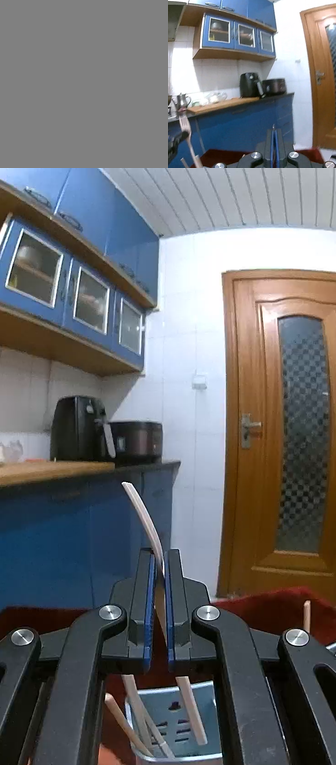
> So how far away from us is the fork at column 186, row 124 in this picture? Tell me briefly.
Maybe 0.23 m.
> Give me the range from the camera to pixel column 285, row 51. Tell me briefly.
Its depth is about 1.56 m.
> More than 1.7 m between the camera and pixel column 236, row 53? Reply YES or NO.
NO
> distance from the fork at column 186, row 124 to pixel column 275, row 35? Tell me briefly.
Approximately 1.75 m.
